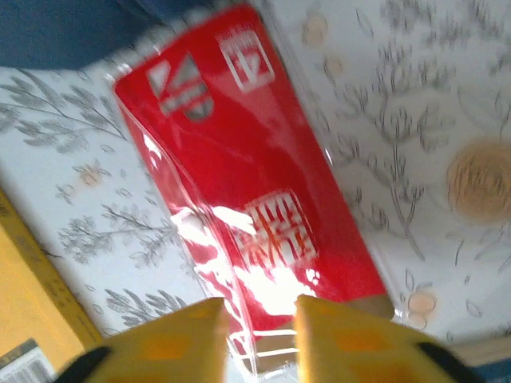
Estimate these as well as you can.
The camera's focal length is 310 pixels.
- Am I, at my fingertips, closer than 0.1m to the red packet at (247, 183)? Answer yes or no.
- yes
